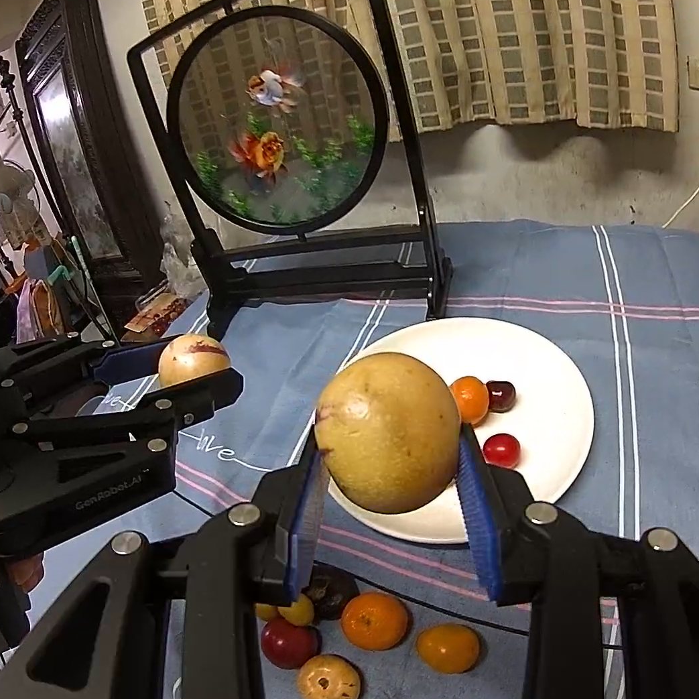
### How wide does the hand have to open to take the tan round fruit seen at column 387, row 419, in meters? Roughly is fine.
About 0.04 meters.

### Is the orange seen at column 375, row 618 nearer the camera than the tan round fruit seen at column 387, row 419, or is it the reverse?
The nearer one is the tan round fruit.

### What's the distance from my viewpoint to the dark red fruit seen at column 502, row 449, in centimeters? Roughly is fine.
32 centimeters.

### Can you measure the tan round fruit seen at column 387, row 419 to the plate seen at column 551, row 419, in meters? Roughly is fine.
approx 0.30 meters

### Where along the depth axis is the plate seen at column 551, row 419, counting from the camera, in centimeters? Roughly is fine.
About 35 centimeters from the camera.

